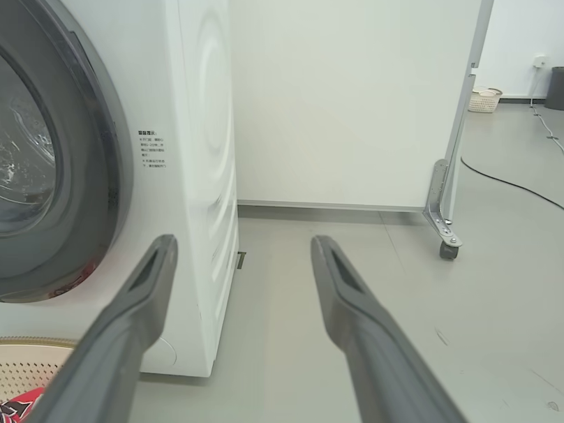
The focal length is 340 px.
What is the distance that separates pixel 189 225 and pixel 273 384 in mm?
375

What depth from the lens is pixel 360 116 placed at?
1.03m

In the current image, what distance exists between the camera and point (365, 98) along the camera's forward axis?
1.01 meters

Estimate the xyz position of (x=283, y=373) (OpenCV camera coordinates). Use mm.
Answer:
(4, 319, 656)

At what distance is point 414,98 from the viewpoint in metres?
1.00

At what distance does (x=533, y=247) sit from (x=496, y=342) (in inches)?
18.41

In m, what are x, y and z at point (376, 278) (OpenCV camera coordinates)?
(0.249, 0.182, 0.946)

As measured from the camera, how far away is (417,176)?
110.2cm

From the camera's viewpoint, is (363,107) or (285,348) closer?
(285,348)

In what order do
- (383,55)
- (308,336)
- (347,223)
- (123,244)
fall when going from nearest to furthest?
(123,244), (308,336), (383,55), (347,223)

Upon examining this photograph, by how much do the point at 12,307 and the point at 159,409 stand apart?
1.045ft

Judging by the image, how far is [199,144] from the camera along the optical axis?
1.587 feet

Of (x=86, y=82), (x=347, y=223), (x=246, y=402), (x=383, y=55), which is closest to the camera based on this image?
(x=86, y=82)

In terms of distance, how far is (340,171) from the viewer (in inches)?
43.54

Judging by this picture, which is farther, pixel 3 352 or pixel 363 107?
pixel 363 107

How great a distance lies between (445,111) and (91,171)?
0.95 metres

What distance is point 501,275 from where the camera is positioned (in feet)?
3.16

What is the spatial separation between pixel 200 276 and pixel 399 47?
0.80 m

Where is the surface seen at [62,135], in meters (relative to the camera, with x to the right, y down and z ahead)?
(-0.246, -0.087, 0.358)

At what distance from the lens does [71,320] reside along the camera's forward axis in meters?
0.53

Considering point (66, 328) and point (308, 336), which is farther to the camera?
point (308, 336)

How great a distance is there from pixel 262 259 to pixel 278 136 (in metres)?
0.37

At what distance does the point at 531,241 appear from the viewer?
1116mm
